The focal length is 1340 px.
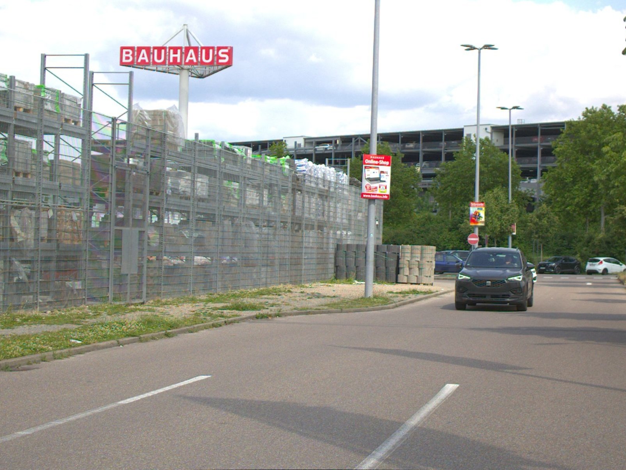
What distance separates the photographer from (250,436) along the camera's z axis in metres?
10.9

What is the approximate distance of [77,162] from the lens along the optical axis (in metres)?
28.5

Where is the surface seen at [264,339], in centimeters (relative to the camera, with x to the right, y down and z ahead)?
(-82, 175, 2260)

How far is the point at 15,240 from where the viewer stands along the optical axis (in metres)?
24.2

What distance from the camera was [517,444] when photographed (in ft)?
35.1

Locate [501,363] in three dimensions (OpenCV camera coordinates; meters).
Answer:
(2.57, 1.73, 18.32)

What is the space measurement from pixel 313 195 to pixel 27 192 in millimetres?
24813

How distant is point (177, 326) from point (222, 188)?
1368 cm

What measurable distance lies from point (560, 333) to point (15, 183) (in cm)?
1066

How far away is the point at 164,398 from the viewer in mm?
13516

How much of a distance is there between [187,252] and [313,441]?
77.8 ft

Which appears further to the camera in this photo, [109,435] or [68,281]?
[68,281]

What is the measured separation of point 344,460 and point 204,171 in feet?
85.6

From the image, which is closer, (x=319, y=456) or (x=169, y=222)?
(x=319, y=456)

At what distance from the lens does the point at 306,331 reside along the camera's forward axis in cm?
2488

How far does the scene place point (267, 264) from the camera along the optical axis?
1667 inches

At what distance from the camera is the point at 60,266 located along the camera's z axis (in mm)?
26087

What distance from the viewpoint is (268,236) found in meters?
42.4

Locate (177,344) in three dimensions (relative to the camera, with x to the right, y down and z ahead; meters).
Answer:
(-2.14, 1.72, 21.21)

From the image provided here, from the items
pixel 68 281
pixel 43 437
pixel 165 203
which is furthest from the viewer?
pixel 165 203

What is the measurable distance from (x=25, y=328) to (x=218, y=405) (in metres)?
9.76

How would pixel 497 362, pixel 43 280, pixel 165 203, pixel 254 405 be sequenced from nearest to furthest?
pixel 254 405
pixel 497 362
pixel 43 280
pixel 165 203

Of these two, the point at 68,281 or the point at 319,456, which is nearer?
the point at 319,456
